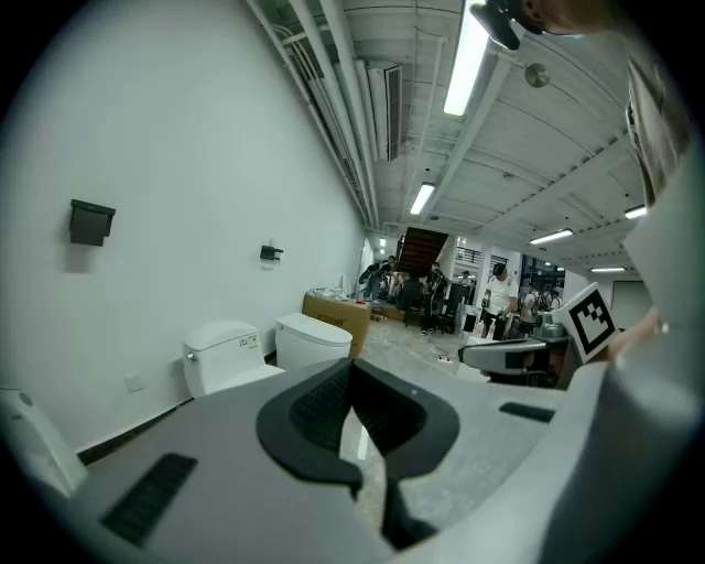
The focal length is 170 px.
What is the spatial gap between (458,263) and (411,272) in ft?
5.14

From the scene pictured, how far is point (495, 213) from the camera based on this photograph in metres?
3.00

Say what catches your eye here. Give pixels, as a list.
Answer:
- small black holder [93, 219]
- white wall [165, 198]

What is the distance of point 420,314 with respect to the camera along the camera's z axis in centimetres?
415.6

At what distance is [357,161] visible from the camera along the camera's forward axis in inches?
81.24

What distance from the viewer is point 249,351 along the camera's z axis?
2.516ft

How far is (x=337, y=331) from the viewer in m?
1.50

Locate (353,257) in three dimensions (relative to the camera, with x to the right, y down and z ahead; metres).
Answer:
(0.003, -0.530, 4.299)

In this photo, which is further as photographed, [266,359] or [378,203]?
[378,203]

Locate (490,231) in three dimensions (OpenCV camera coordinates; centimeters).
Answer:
(391.0, -129.7, 385.0)

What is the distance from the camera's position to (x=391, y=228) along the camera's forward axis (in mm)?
4690

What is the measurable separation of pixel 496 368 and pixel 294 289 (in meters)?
1.84

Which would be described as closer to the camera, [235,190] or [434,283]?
[235,190]

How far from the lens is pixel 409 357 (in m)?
2.24

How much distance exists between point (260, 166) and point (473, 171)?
9.749ft

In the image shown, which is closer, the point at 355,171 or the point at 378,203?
the point at 355,171

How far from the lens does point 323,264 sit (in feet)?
8.16

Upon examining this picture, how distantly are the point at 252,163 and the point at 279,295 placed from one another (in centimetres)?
113.9
